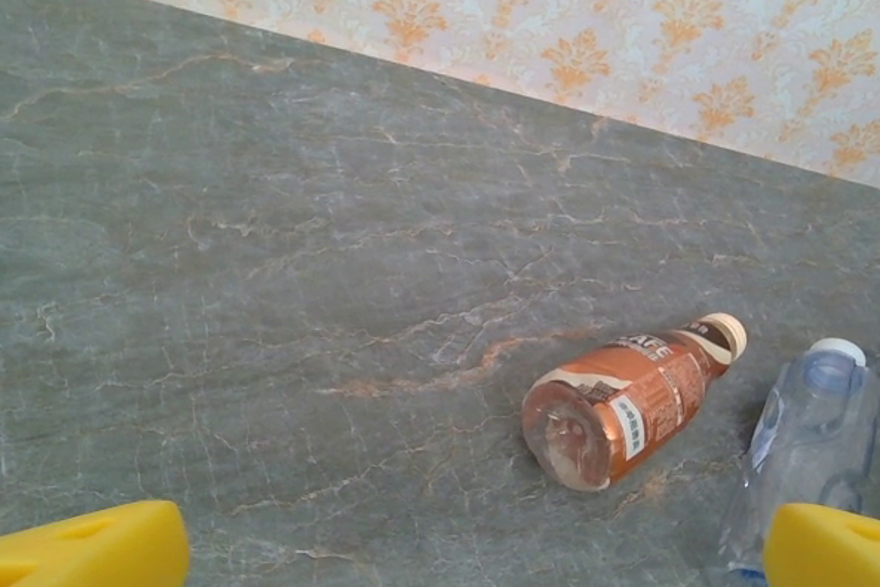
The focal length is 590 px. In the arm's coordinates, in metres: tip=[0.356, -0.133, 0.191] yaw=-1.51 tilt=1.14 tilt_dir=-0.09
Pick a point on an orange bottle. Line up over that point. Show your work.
Orange bottle: pixel (631, 403)
Spot straight below the gripper: below the image
Offset right in the image ≈ 0.108 m
Offset up in the image ≈ 0.100 m
Image right, in the arm's axes = (cos(yaw), sin(yaw)) = (cos(-1.51), sin(-1.51)) = (0.061, -0.998)
Image up, in the arm's axes = (-sin(yaw), cos(yaw)) = (0.998, 0.061)
Move = offset right · image right + offset up · image up = 0.108 · (0.061, -0.998) + 0.100 · (0.998, 0.061) = (0.106, -0.102) m
Target = tip + move = (0.356, -0.133) + (0.106, -0.102) = (0.462, -0.235) m
Length of the move = √(0.106² + (-0.102)²) = 0.147 m
Lined up already (within 0.02 m)? 0.147 ≥ 0.02, so no
